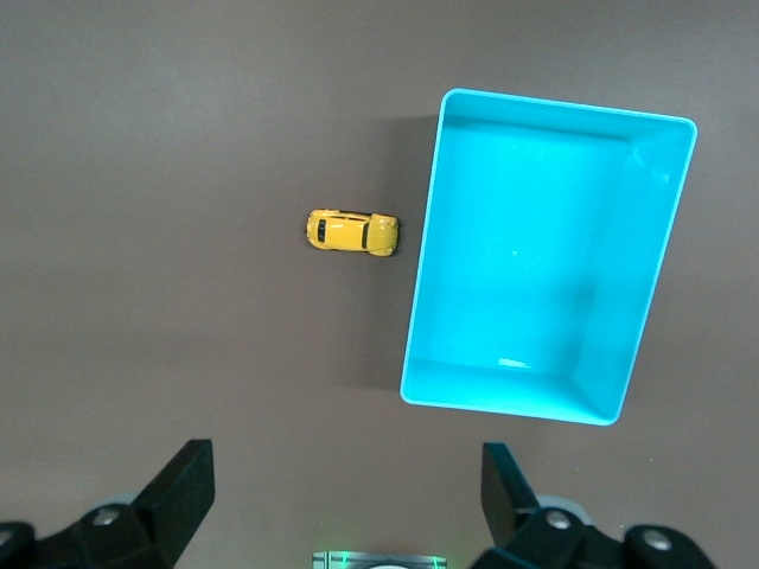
[INFO] fingertip distance (the car) (centimeters): 37.8
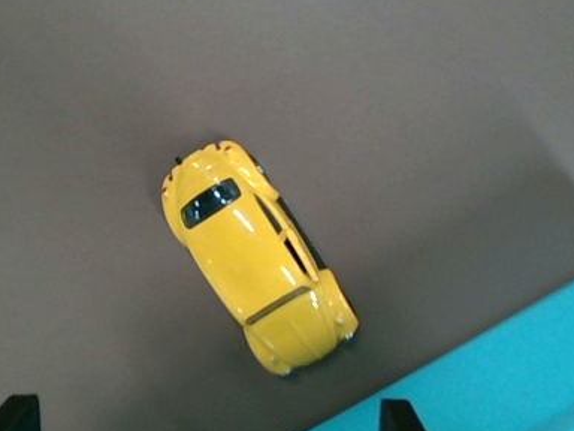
[INFO] fingertip distance (the car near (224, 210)) (centimeters): 8.8
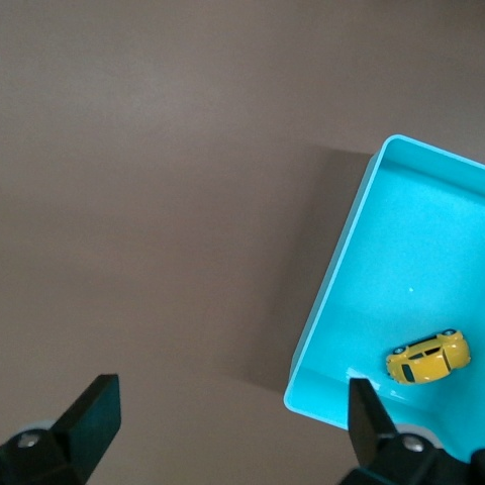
[INFO] fingertip distance (the car) (centimeters): 39.6
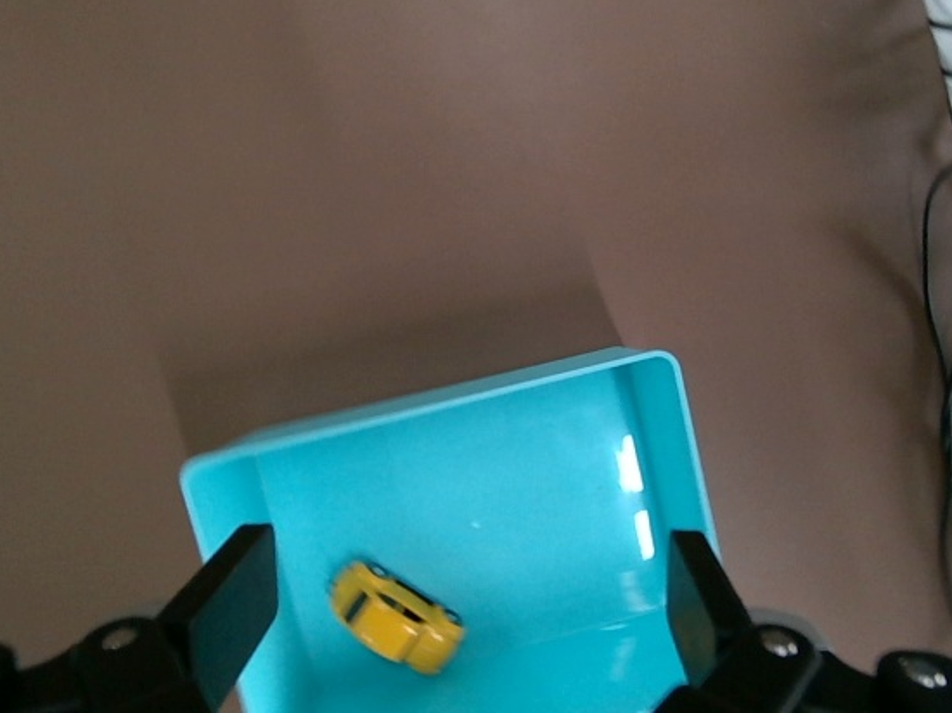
[INFO] fingertip distance (the car) (centimeters): 37.7
